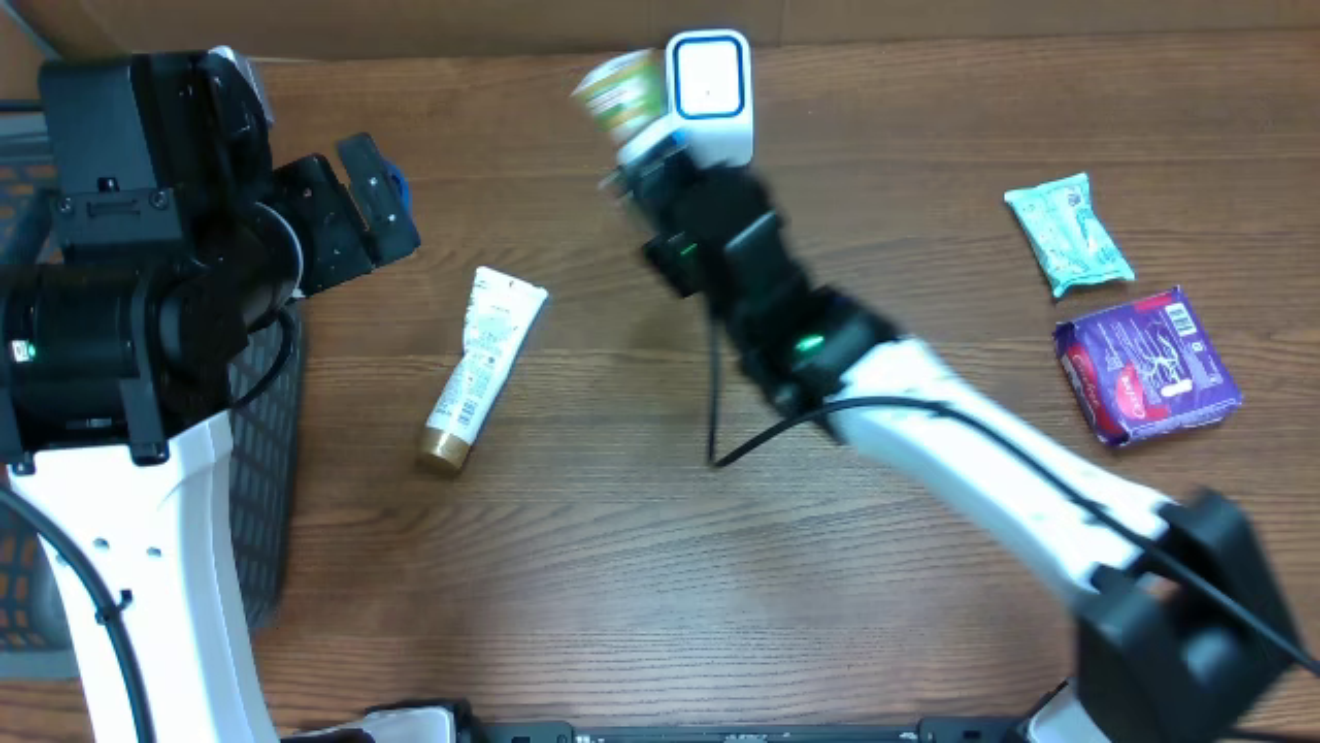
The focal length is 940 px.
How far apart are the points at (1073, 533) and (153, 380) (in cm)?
39.5
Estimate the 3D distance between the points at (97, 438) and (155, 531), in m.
0.039
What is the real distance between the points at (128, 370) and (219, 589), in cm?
9.9
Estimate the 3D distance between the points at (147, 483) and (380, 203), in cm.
22.1
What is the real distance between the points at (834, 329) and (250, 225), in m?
0.328
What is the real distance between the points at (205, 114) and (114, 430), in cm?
14.0
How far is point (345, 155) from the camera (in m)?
0.507
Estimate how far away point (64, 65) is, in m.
0.352
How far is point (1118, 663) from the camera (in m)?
0.413
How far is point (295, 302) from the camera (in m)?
0.506
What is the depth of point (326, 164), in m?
0.485
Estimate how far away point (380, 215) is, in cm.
51.1
